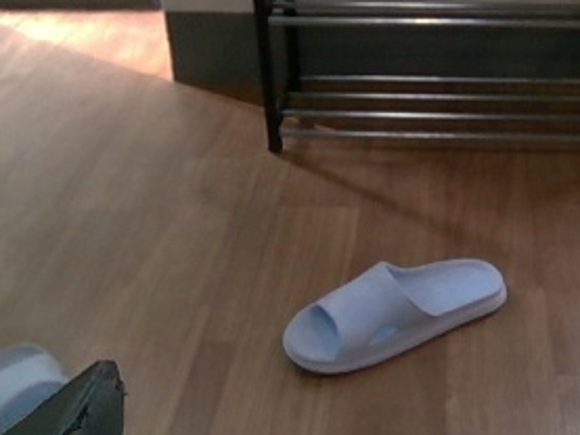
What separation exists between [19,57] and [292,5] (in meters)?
0.598

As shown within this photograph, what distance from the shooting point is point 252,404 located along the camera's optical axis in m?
0.796

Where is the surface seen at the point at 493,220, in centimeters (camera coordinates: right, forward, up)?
(25.0, 100.7, -0.4)

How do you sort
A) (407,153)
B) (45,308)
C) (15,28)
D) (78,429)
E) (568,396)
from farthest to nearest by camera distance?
(15,28)
(407,153)
(45,308)
(568,396)
(78,429)

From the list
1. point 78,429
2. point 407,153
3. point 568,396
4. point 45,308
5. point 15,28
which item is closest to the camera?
point 78,429

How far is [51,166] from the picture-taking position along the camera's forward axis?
120.5 cm

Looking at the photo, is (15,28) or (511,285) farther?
(15,28)

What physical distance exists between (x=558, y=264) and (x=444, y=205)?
0.176 meters

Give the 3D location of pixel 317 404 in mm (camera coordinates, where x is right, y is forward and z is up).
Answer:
(27, 789, -176)

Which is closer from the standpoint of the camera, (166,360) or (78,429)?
(78,429)

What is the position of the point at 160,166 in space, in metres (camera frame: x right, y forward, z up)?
(-0.175, 1.183, 0.071)

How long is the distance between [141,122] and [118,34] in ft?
1.279

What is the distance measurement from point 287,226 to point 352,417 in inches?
12.43

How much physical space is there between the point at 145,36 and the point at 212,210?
65.3 cm

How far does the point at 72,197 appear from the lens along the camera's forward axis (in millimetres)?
1128

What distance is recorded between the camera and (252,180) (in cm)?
113.0

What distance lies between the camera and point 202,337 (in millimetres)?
875

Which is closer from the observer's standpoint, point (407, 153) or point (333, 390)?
point (333, 390)

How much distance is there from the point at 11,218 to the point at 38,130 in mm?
243

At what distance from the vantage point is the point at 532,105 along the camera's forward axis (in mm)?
1236

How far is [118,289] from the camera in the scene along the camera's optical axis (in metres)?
0.954

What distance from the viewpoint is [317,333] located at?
2.682 ft

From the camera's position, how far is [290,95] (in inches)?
51.69
